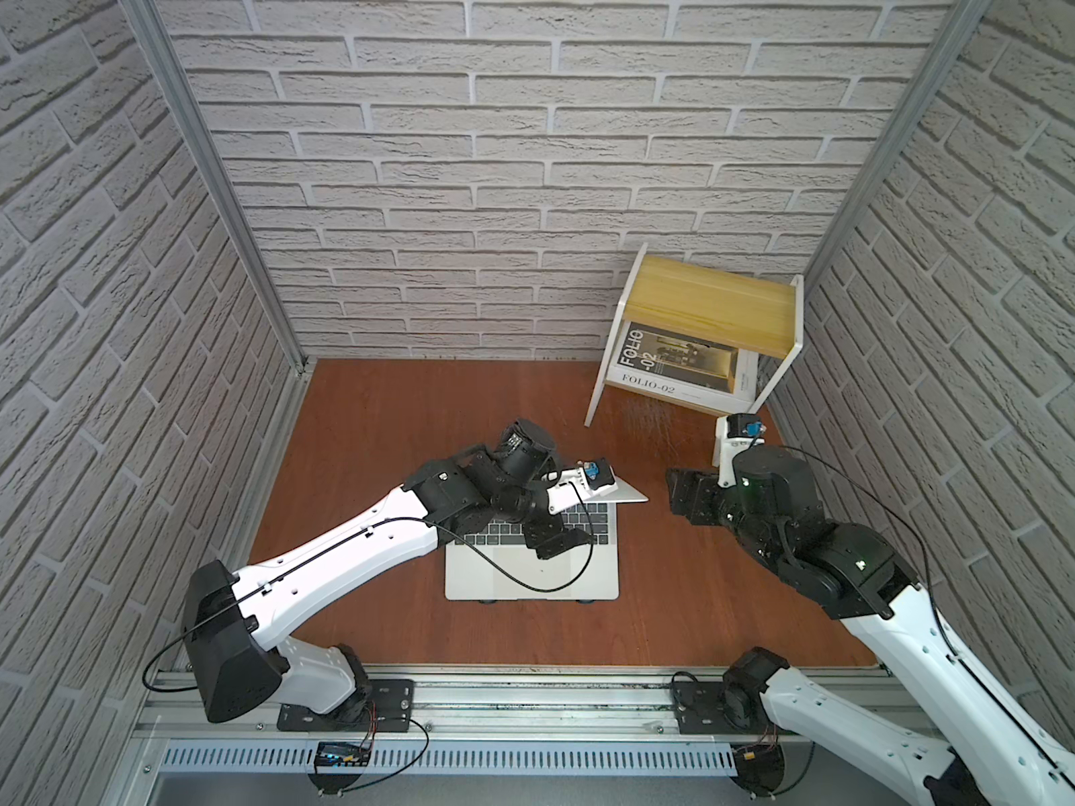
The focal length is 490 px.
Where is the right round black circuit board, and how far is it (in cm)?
(756, 764), 72.6 cm
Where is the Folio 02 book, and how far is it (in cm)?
(652, 357), 96.2 cm
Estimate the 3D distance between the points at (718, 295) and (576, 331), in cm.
37.4
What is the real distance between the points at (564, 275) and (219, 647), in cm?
91.3
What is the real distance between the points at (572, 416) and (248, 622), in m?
0.817
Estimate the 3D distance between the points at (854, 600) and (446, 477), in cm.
39.6
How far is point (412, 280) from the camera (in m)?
1.084
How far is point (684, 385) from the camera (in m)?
0.920
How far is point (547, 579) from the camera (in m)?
0.855
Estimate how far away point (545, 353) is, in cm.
125.1
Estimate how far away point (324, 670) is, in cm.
57.7
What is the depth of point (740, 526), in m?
0.552
